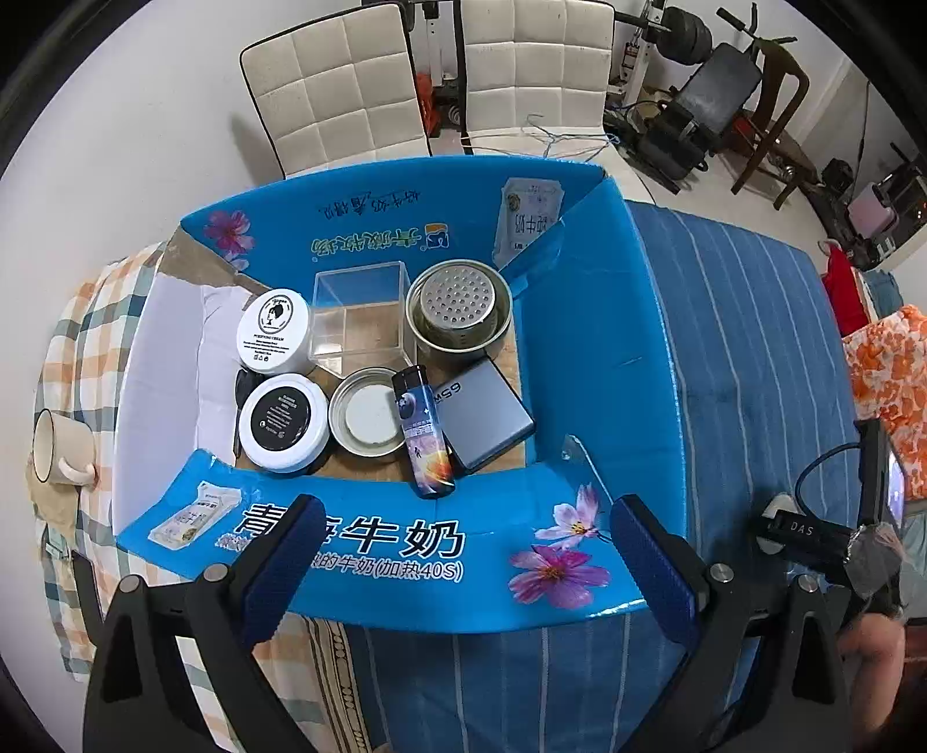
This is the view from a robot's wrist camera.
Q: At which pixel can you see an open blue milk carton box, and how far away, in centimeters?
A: [603, 359], 19.0 cm
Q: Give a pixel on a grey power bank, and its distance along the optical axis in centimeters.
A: [487, 417], 22.2 cm
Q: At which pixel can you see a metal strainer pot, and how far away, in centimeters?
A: [459, 310], 21.5 cm
